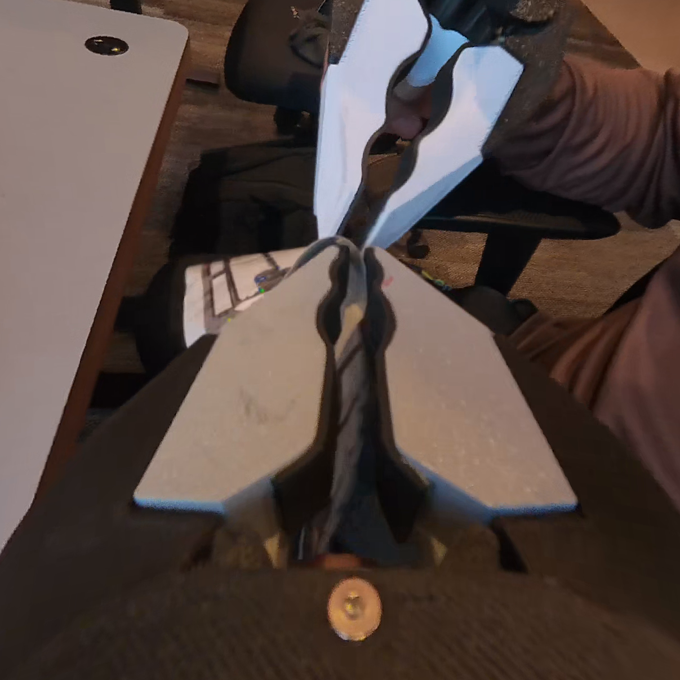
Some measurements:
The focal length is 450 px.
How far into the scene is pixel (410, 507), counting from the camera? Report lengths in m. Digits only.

0.076

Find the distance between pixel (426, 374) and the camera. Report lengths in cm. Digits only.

8.6

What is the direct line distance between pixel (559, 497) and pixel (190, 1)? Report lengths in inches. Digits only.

95.8

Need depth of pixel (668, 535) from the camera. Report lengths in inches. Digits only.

2.4

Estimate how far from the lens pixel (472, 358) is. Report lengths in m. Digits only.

0.089

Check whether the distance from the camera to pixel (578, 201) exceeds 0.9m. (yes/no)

no

